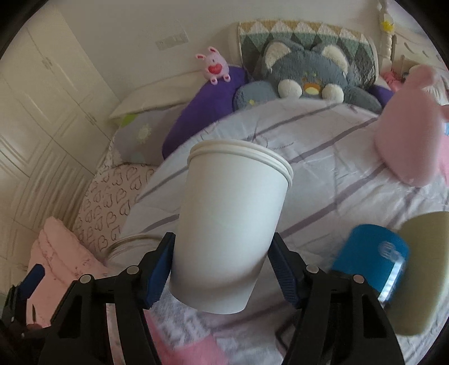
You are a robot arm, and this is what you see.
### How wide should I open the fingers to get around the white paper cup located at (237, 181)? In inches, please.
It measures about 2 in.

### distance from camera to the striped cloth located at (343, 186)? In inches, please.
The depth is 6 in.

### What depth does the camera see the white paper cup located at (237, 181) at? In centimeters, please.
Roughly 8 cm from the viewpoint.

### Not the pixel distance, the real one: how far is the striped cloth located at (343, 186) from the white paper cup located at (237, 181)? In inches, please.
Around 6 in.

